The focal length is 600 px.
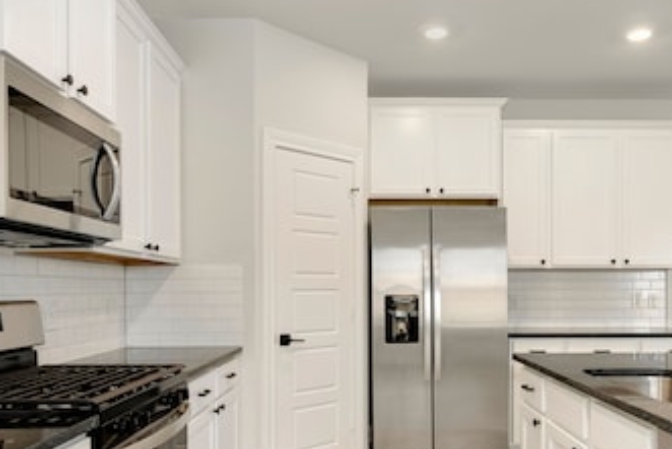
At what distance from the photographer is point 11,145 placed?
62.6 inches

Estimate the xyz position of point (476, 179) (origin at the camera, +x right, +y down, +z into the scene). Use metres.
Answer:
(1.02, -0.31, 4.30)

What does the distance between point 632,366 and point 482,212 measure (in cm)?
185

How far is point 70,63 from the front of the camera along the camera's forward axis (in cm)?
195

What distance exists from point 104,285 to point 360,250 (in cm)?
157

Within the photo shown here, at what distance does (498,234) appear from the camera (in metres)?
3.94

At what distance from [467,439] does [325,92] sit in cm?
245

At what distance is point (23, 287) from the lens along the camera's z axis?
2.41 meters

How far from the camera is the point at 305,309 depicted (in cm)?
362

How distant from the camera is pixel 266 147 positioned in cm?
358

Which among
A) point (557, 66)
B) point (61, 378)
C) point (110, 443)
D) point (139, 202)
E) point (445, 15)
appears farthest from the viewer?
point (557, 66)

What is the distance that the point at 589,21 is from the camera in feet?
11.7

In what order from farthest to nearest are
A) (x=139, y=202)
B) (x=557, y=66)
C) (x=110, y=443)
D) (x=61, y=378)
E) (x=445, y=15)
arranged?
(x=557, y=66), (x=445, y=15), (x=139, y=202), (x=61, y=378), (x=110, y=443)

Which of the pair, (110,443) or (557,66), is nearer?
(110,443)

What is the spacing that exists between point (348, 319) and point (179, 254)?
1.12 meters

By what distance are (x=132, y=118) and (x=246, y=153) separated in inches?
32.6

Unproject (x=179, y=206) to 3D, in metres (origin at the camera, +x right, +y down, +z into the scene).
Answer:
(-0.87, -0.09, 3.45)

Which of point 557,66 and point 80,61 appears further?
point 557,66

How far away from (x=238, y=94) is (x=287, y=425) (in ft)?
6.39

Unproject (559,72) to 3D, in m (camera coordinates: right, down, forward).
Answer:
(1.63, -1.08, 4.37)

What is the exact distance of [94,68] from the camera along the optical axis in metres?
2.12

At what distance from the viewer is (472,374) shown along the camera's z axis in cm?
383

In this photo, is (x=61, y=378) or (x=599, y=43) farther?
(x=599, y=43)
